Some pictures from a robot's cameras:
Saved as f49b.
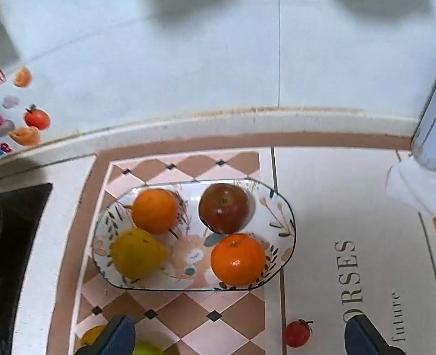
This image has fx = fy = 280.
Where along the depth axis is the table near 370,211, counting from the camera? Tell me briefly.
In camera coordinates, the table near 370,211 has a depth of 371 millimetres.
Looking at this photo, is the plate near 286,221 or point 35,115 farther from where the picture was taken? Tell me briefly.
Of the plate near 286,221 and point 35,115, the more remote from the camera is point 35,115.
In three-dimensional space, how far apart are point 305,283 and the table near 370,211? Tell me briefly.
distance from point 305,283 to the table near 370,211 is roughly 150 millimetres
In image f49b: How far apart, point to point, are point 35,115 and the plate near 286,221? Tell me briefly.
Taking depth into account, point 35,115 and the plate near 286,221 are 493 millimetres apart.
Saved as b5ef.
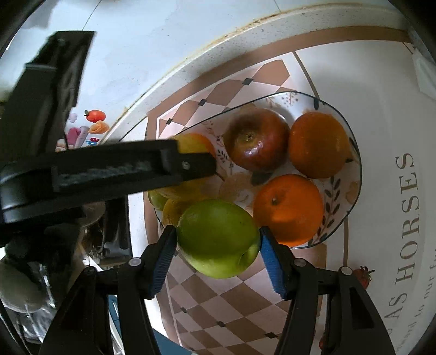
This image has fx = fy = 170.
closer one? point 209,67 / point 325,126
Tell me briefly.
Of point 209,67 and point 325,126, the camera is closer to point 325,126.
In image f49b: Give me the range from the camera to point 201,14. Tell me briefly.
Seen from the camera, point 201,14 lies at a depth of 340 millimetres.
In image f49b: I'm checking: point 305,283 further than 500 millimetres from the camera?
no
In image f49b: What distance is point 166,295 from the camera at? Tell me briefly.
From where the picture was taken, point 166,295 is about 339 millimetres away.
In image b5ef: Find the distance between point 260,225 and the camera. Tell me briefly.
The distance from the camera to point 260,225 is 131 millimetres.
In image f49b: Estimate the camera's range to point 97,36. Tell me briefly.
Point 97,36 has a depth from the camera of 357 millimetres.
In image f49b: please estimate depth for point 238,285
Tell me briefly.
Along the camera's viewing axis, point 238,285 is 301 millimetres out.
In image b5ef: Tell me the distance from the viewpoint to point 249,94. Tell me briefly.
Measured from the camera, point 249,94 is 206 millimetres away.
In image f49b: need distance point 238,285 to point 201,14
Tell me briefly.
The segment joining point 238,285 and point 201,14 has a length of 348 millimetres.
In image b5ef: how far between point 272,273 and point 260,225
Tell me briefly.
As the crow flies, point 272,273 to point 260,225 is 53 millimetres.
